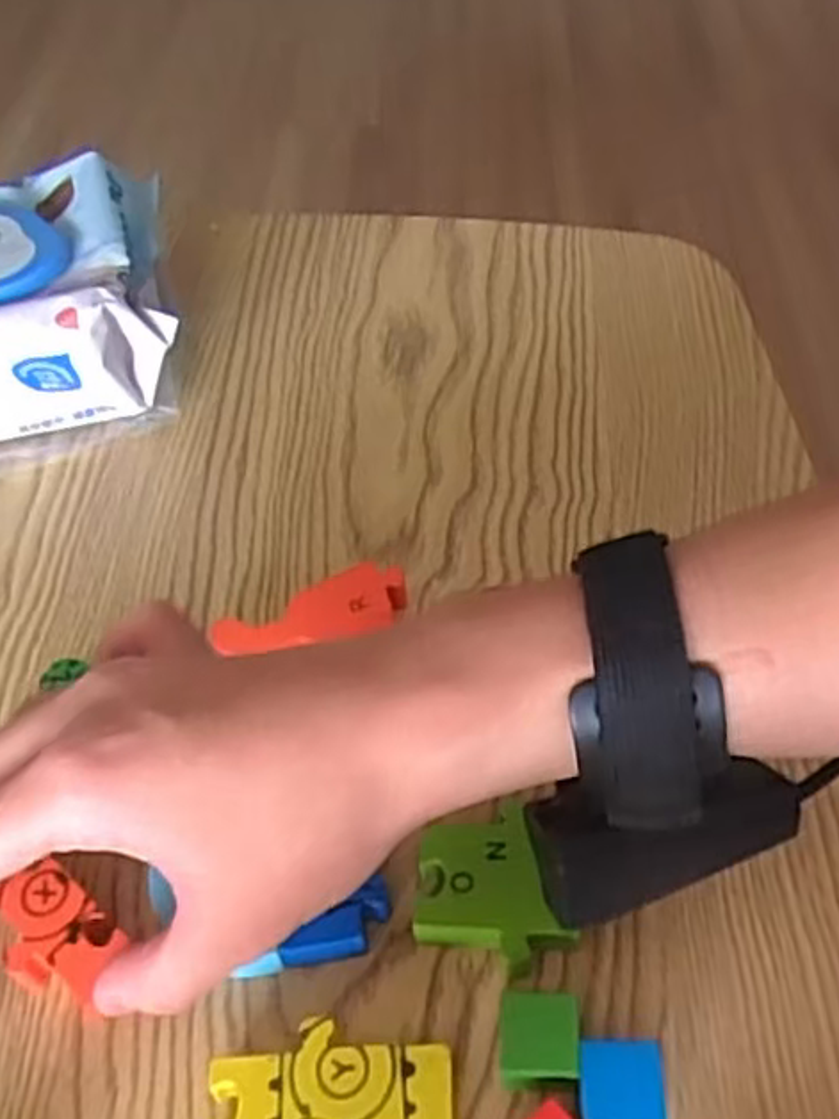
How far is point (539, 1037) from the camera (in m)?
0.279
